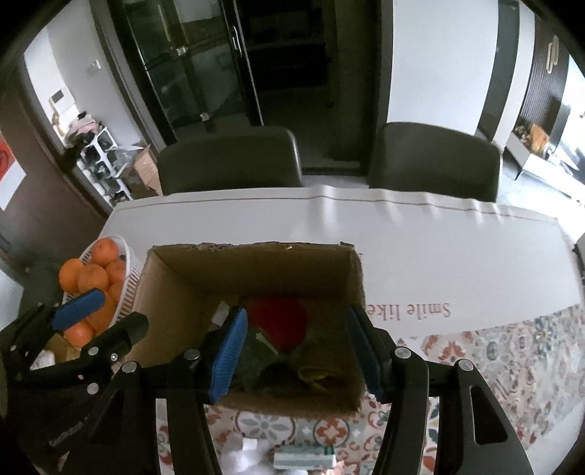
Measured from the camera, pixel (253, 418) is 0.250 m away.
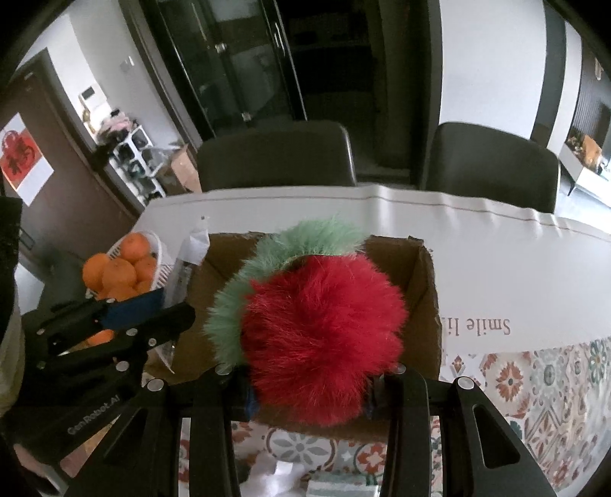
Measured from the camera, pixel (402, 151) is 1.332 m away.
